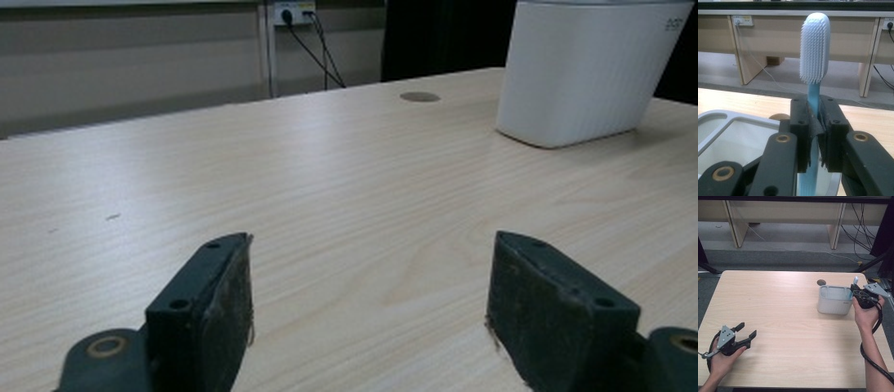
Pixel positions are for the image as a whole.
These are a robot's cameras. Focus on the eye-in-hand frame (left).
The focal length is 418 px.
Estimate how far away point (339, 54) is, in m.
1.690
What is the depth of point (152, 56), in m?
1.369
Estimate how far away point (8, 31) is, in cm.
116.2
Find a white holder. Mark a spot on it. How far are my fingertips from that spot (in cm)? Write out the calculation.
Where the fingertips would meet: at (376, 253), depth ~ 11.2 cm
White holder: at (591, 66), depth ~ 32.0 cm
Ahead = object depth - fingertip depth = 32.0 - 11.2 = 20.8 cm
Right of the fingertips ~ 18.7 cm
Down from the fingertips ~ -13.3 cm
Straight-line distance = sqrt(ahead**2 + right**2 + down**2) = sqrt(20.8**2 + 18.7**2 + (-13.3)**2) = 31.0 cm
